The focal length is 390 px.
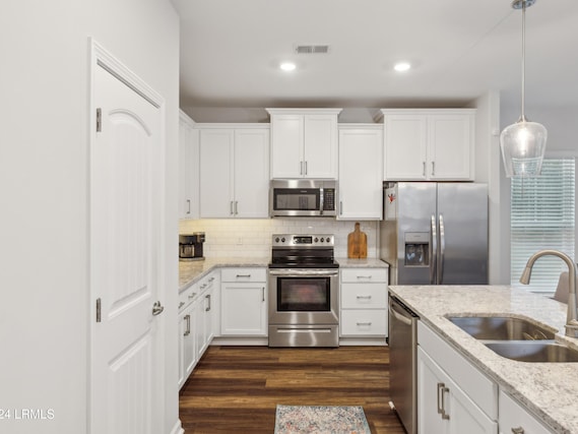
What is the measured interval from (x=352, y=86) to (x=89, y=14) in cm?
292

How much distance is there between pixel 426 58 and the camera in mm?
3187

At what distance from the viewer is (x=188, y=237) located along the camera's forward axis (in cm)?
435

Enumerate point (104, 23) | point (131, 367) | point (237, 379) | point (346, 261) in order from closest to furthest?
1. point (104, 23)
2. point (131, 367)
3. point (237, 379)
4. point (346, 261)

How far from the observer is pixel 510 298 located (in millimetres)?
2387

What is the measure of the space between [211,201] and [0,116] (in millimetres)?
3445

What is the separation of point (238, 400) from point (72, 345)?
1964 mm

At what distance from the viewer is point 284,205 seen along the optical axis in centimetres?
429

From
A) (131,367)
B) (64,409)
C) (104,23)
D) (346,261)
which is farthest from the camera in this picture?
(346,261)

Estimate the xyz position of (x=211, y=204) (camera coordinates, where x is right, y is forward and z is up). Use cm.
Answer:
(-87, 440, 14)

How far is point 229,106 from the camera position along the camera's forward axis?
15.2 ft

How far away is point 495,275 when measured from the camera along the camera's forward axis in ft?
12.9

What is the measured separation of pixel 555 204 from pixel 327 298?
307 centimetres

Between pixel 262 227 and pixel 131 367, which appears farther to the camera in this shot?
pixel 262 227

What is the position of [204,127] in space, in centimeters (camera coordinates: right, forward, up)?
(-95, 438, 101)

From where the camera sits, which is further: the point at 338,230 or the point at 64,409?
the point at 338,230

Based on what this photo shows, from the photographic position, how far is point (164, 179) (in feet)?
7.04

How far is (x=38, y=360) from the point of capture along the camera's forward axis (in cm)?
110

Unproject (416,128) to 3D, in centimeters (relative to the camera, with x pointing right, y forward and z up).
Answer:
(141, 423, 98)

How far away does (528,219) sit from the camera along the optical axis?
466 centimetres

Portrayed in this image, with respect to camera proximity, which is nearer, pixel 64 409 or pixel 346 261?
pixel 64 409

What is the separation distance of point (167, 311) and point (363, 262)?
101 inches

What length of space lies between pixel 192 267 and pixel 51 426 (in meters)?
2.72
